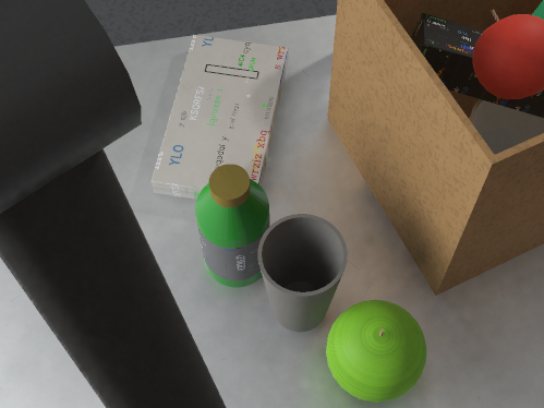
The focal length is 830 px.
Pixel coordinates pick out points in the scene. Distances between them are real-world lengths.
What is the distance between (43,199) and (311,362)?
487 millimetres

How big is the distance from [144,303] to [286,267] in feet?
1.360

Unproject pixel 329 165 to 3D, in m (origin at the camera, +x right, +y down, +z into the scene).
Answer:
(0.054, -0.036, 0.773)

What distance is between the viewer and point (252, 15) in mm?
1712

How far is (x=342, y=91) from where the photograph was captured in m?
0.722

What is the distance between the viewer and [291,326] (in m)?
0.686

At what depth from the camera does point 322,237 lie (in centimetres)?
64.4

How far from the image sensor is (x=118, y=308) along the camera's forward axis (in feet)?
0.882

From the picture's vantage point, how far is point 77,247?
0.243 meters

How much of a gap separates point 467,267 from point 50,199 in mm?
510

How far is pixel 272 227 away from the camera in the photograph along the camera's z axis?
626 mm

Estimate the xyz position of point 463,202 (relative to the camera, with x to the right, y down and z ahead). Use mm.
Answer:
(134, -1, 580)

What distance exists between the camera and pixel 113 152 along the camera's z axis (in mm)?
781

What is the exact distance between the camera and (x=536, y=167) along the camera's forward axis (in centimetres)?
56.0

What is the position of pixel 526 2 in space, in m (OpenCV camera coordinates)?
(0.239, -0.189, 0.771)
